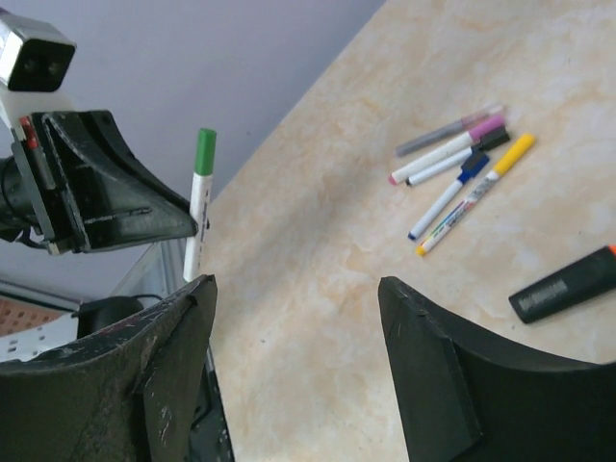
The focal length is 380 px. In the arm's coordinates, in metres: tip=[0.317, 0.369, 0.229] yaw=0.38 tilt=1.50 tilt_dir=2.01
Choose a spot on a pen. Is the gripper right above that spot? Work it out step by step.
Pen: at (525, 141)
Spot straight below the gripper: (473, 383)
Gap right in the image ≈ 0.096 m
Gap up in the image ≈ 0.182 m
Image right, in the arm's axes = (cos(yaw), sin(yaw)) = (cos(0.38), sin(0.38)) = (0.929, 0.371)
Image up, in the arm's axes = (-sin(yaw), cos(yaw)) = (-0.371, 0.929)
Move = gap right × image right + gap up × image up = 0.096 × (0.929, 0.371) + 0.182 × (-0.371, 0.929) = (0.022, 0.205) m
Target = tip + move = (0.317, 0.369) + (0.022, 0.205) = (0.339, 0.574) m
Length of the move = √(0.022² + 0.205²) = 0.206 m
Lined up (within 0.02 m)? 0.206 ≥ 0.02, so no
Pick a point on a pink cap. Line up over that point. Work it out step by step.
Pink cap: at (497, 120)
Spot straight below the gripper: (473, 383)
Gap right in the image ≈ 0.083 m
Gap up in the image ≈ 0.220 m
Image right, in the arm's axes = (cos(yaw), sin(yaw)) = (cos(0.38), sin(0.38)) = (0.929, 0.371)
Image up, in the arm's axes = (-sin(yaw), cos(yaw)) = (-0.371, 0.929)
Move = gap right × image right + gap up × image up = 0.083 × (0.929, 0.371) + 0.220 × (-0.371, 0.929) = (-0.005, 0.235) m
Target = tip + move = (0.317, 0.369) + (-0.005, 0.235) = (0.312, 0.604) m
Length of the move = √((-0.005)² + 0.235²) = 0.235 m
Already lined up (within 0.02 m)? 0.235 ≥ 0.02, so no
